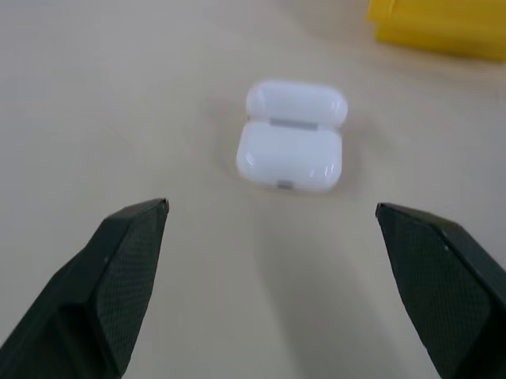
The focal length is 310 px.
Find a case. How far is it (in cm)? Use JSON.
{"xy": [290, 138], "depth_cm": 16.7}
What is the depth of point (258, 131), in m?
0.171
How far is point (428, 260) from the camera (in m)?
0.073
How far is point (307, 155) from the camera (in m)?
0.161
